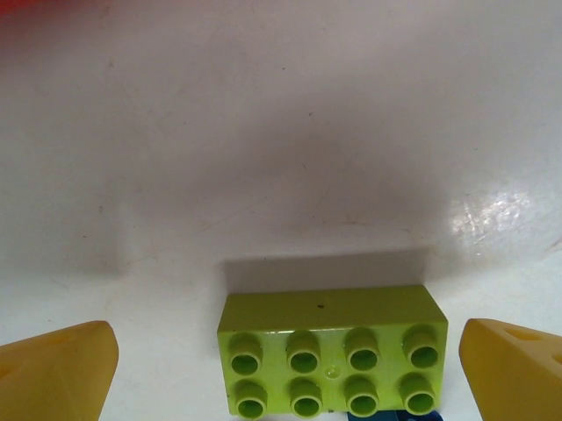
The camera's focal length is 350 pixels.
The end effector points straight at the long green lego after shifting six millimetres to the right and six millimetres down.
